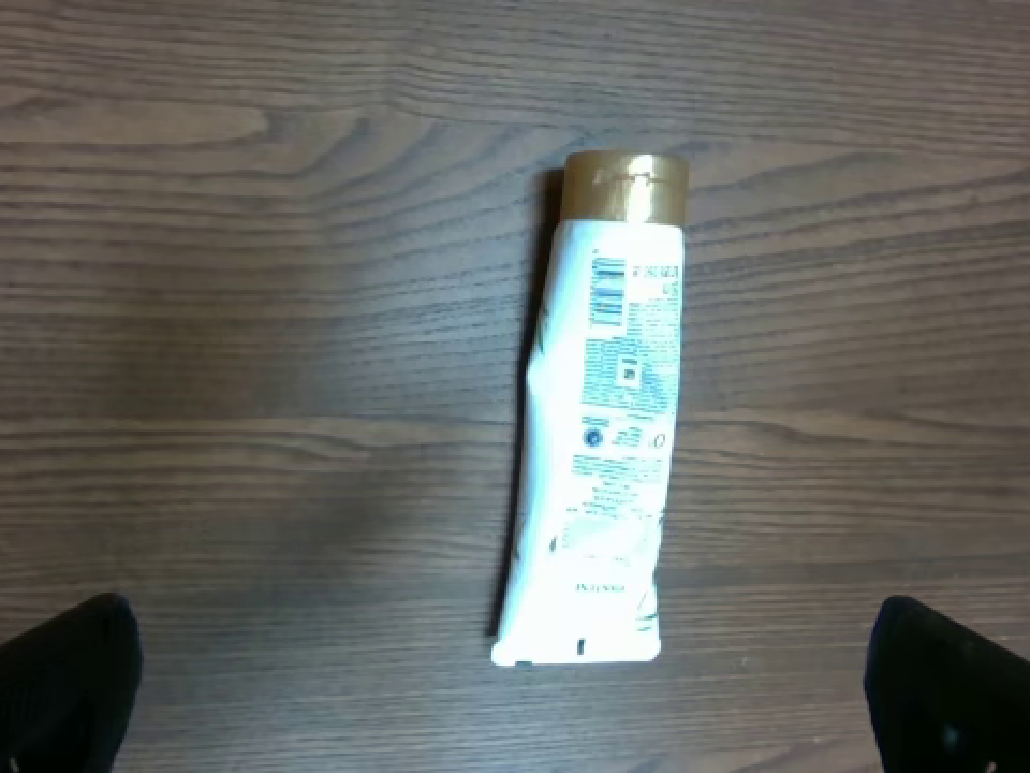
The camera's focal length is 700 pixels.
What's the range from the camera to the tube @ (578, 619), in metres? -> Roughly 0.287 metres.
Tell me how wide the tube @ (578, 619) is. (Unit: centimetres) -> I'd estimate 5.8 centimetres.
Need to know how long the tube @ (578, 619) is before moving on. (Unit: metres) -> Probably 0.205 metres.
